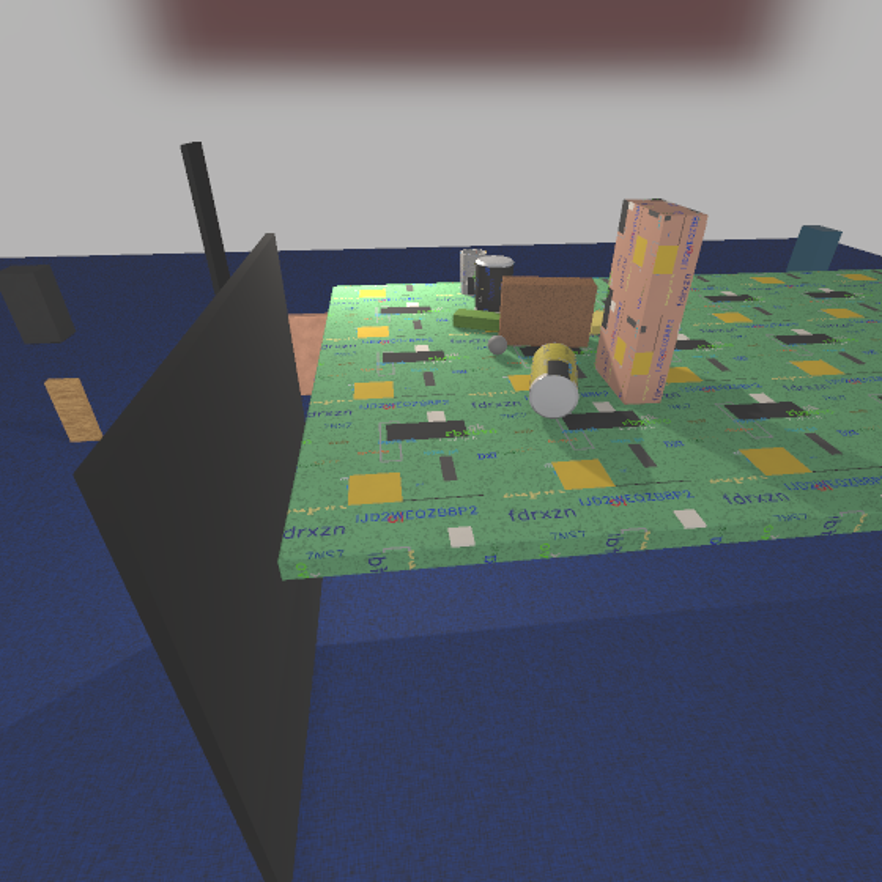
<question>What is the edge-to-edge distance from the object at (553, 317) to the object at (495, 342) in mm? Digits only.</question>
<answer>23</answer>
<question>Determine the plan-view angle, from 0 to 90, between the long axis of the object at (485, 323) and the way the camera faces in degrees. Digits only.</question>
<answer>72</answer>
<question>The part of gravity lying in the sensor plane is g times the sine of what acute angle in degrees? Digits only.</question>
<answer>57</answer>
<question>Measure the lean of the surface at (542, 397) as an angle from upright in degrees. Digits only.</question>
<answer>0</answer>
